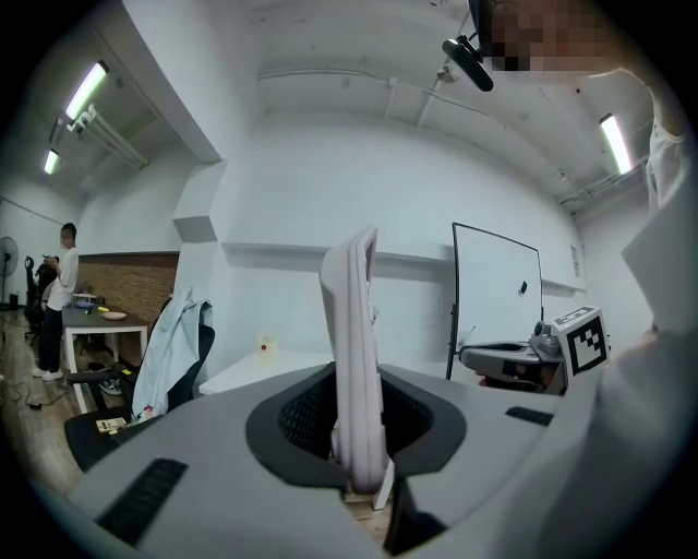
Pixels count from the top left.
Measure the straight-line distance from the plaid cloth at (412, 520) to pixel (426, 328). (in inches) Not visible.
Work out how far the black-framed whiteboard at (496, 301) is from pixel (382, 345). (in inches) 36.3 inches.
Please compute the straight-line distance between pixel (425, 299) and pixel (215, 166). (in inches) 78.4 inches.
depth from camera for pixel (377, 199)
(in inches) 45.8 inches.
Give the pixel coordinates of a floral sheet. No floral sheet in this image.
